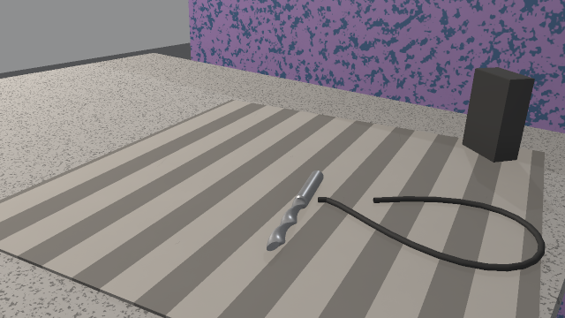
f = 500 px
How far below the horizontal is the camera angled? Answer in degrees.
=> 22 degrees
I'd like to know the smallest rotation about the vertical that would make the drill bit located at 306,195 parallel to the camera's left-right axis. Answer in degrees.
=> 72 degrees
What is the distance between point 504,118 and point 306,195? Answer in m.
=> 0.238 meters
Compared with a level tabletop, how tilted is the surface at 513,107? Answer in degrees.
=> 90 degrees
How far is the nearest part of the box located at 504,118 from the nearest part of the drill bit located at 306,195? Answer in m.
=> 0.196 meters
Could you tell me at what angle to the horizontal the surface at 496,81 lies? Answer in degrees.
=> 89 degrees
